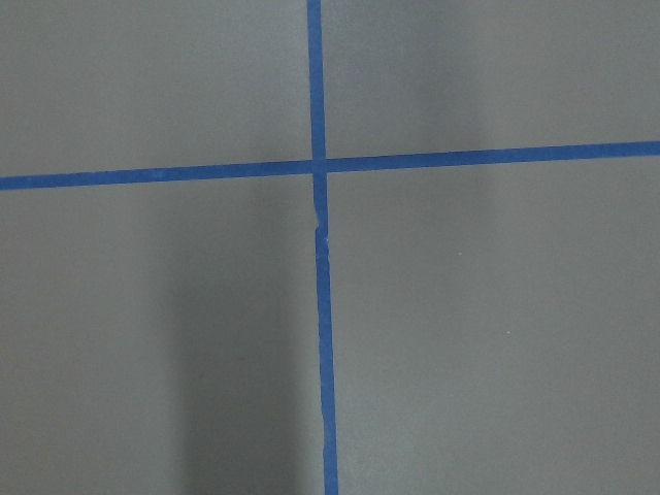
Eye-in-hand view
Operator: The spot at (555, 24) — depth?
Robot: About 13.5 inches.
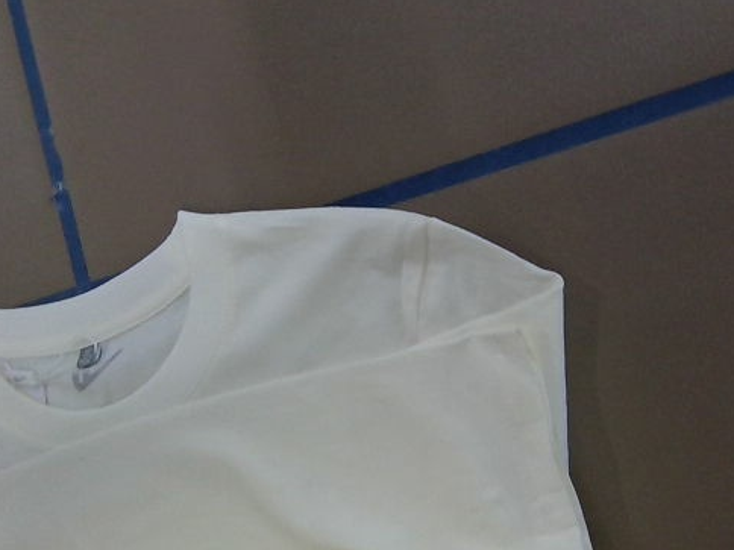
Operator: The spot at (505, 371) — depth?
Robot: About 12.2 inches.
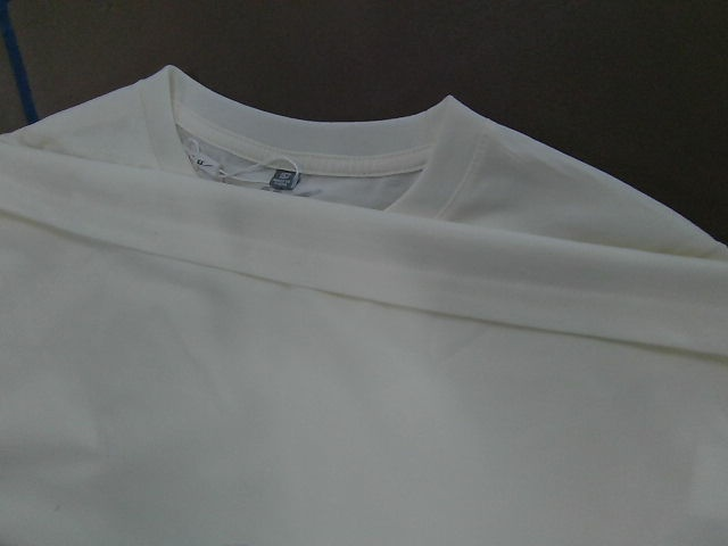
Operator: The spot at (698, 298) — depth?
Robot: About 9.4 inches.
